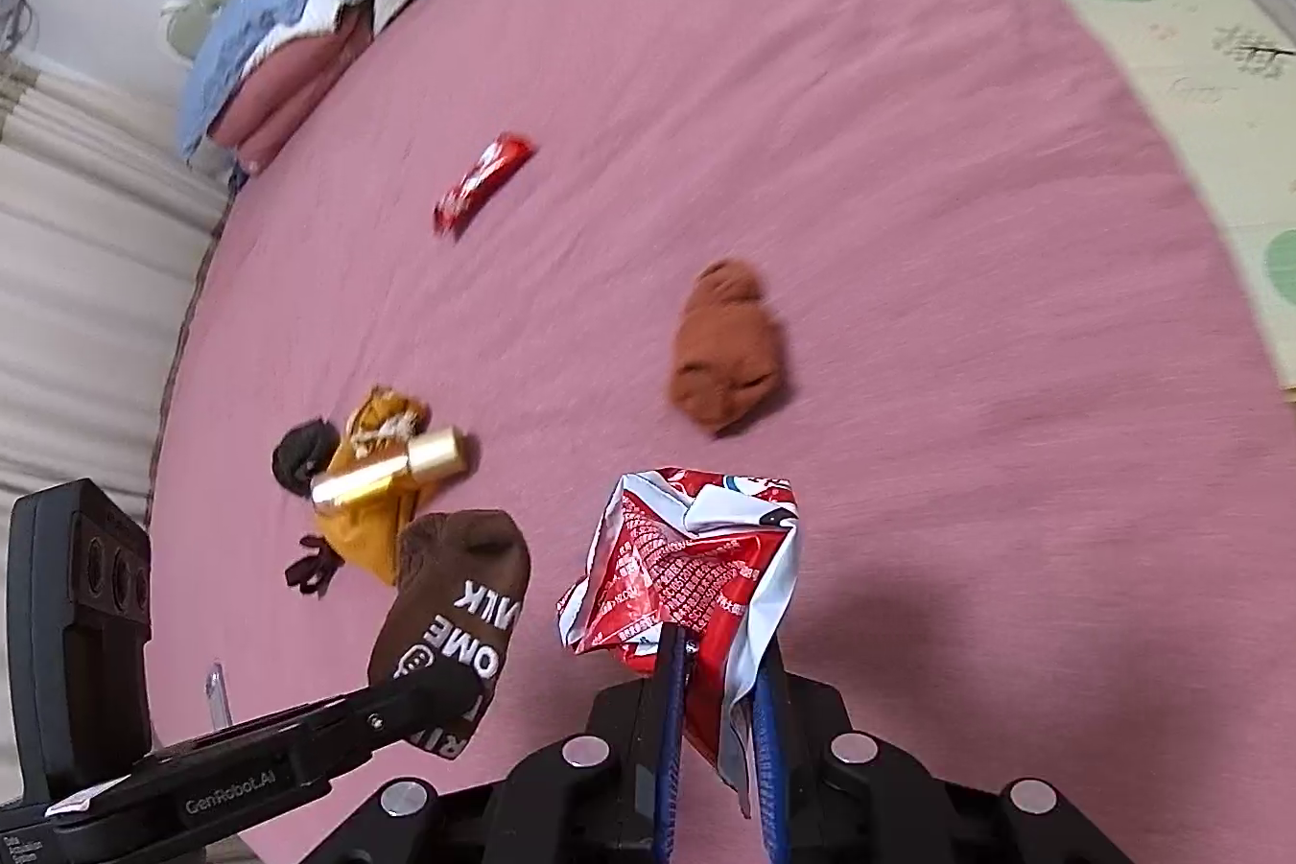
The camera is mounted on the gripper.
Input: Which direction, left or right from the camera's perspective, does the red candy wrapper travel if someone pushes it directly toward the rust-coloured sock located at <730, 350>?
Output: right
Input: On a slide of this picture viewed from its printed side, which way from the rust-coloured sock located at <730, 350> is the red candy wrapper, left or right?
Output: left
